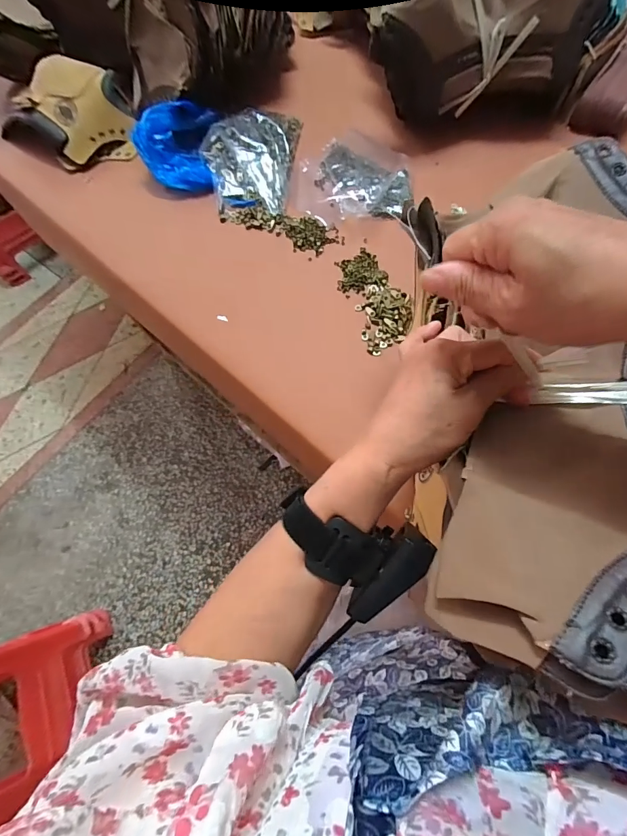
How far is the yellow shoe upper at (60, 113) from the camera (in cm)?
64.3
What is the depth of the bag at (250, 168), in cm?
61.0
